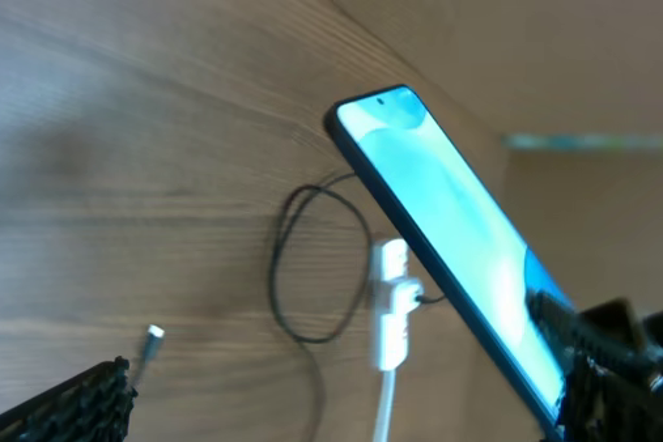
For pointing at the phone, the required shift in the wrist image is up.
Moving straight along its axis, the tool tip reaches the level of the phone after 4 inches.
